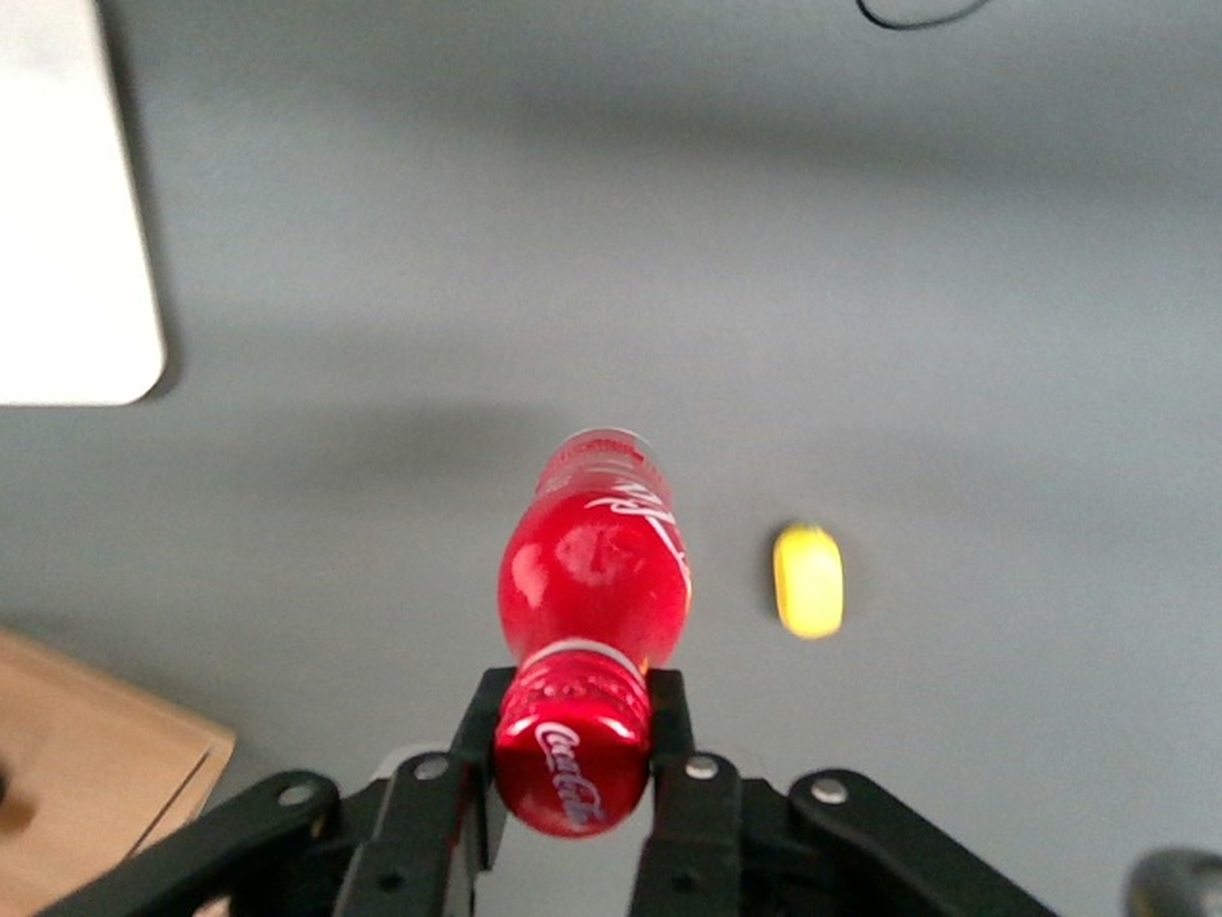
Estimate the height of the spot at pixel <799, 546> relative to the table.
2.9 centimetres
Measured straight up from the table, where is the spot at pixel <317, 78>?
0.0 centimetres
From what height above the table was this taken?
49.5 centimetres
